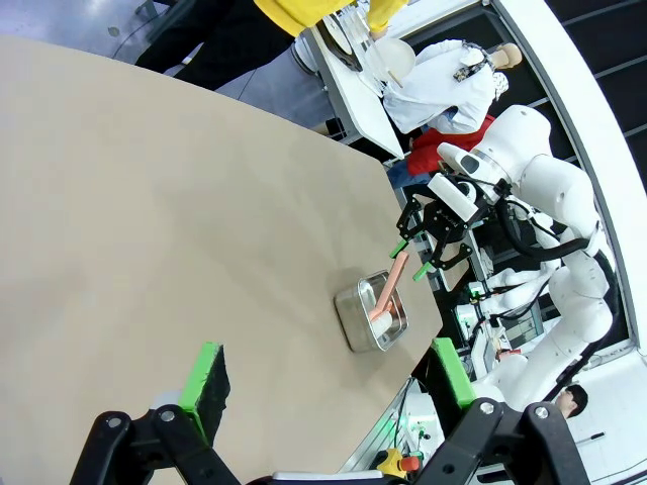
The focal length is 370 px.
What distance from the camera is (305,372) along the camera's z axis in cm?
47.5

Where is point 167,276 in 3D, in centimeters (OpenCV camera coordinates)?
(-15.5, 2.8, 34.6)

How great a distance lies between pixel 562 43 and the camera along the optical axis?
9.663 feet

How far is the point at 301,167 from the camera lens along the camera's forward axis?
68.3 centimetres

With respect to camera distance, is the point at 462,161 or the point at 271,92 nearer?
the point at 462,161

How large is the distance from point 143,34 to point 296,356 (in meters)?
1.894

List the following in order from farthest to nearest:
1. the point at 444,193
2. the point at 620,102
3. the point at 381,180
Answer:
1. the point at 620,102
2. the point at 381,180
3. the point at 444,193

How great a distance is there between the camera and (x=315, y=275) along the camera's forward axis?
0.588m

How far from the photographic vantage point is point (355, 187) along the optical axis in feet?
2.940

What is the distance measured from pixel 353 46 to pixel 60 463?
5.617ft

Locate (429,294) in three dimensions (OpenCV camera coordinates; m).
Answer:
(0.339, 0.148, 1.129)

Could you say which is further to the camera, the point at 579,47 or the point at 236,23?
the point at 579,47

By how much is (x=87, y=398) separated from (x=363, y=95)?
145.7cm

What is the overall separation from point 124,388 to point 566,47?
14.832 feet

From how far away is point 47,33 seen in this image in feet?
3.347

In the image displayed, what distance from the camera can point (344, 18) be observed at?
1503 mm

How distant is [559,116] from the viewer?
3212 mm

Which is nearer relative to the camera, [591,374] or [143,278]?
[143,278]

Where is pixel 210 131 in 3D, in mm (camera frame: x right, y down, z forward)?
(-157, -163, 483)

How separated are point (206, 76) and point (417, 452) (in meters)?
1.321

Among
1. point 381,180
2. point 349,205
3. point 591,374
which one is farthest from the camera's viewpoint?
point 591,374

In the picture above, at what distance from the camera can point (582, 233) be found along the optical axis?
500mm

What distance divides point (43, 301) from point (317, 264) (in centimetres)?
43.6
